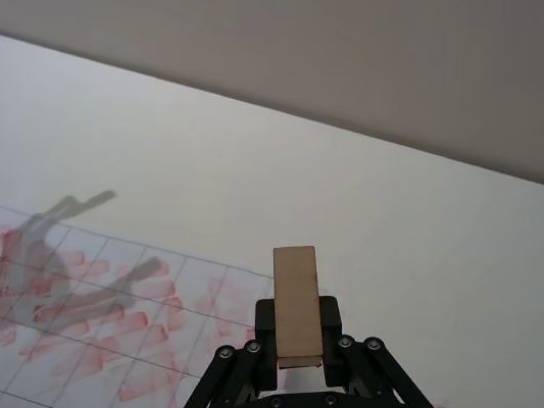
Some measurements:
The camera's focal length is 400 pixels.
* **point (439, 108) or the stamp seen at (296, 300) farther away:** Point (439, 108)
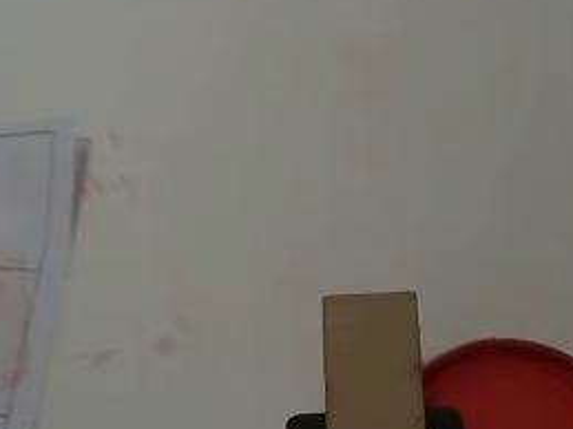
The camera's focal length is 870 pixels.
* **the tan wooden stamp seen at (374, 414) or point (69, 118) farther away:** Point (69, 118)
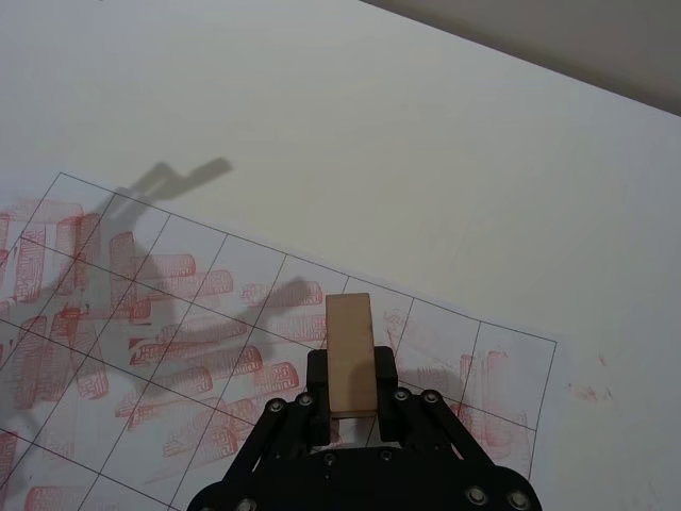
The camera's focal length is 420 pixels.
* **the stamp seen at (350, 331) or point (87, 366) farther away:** Point (87, 366)
